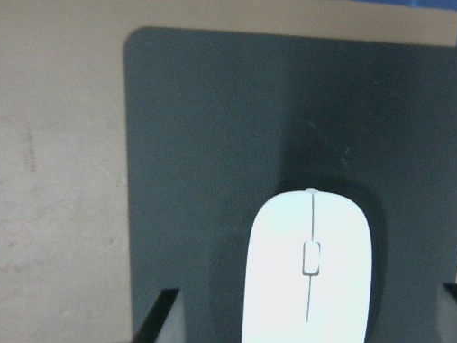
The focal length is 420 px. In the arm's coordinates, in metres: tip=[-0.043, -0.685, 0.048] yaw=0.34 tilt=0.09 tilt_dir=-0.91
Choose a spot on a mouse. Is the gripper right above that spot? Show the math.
Mouse: at (308, 274)
Going straight down, the gripper lands at: (302, 266)
Error right in the image ≈ 0.002 m
Error up in the image ≈ -0.004 m
Image right, in the arm's axes = (cos(yaw), sin(yaw)) = (cos(0.34), sin(0.34)) = (0.943, 0.333)
Image up, in the arm's axes = (-sin(yaw), cos(yaw)) = (-0.333, 0.943)
Move = error right * image right + error up * image up = 0.002 * (0.943, 0.333) + (-0.004) * (-0.333, 0.943) = (0.003, -0.003) m
New position = tip + move = (-0.043, -0.685) + (0.003, -0.003) = (-0.040, -0.688) m
Length of the move = sqrt(0.003^2 + (-0.003)^2) = 0.004 m
Lined up (within 0.02 m)? 0.004 < 0.02, so yes
